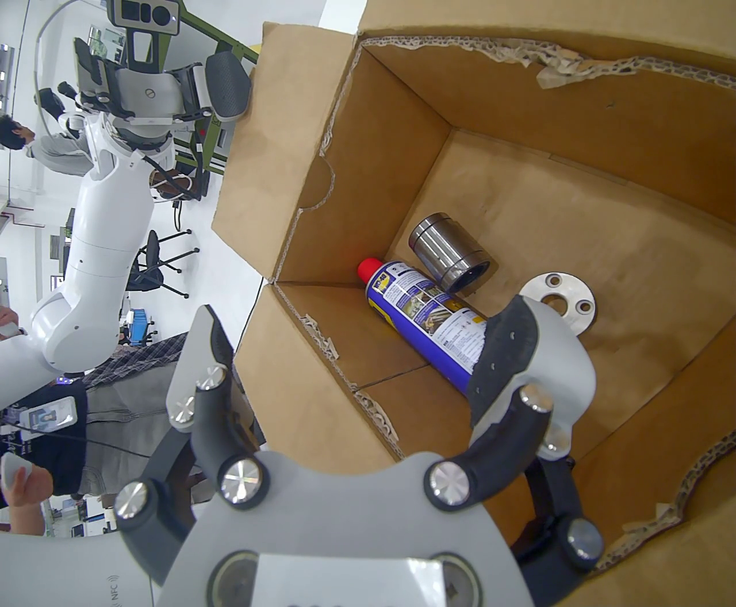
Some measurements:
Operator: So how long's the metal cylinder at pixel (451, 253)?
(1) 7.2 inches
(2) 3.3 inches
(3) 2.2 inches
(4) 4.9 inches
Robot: (2)
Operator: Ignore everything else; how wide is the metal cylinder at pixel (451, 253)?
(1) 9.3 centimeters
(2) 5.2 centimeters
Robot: (2)
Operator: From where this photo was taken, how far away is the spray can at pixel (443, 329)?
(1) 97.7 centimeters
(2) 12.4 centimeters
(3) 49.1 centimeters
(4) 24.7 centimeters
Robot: (4)
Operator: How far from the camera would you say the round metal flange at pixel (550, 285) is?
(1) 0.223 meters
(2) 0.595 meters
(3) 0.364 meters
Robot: (1)
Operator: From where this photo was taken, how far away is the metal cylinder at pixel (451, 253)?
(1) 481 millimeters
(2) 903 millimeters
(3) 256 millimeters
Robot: (3)
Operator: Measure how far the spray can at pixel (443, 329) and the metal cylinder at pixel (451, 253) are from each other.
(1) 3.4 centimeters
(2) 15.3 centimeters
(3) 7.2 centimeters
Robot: (3)
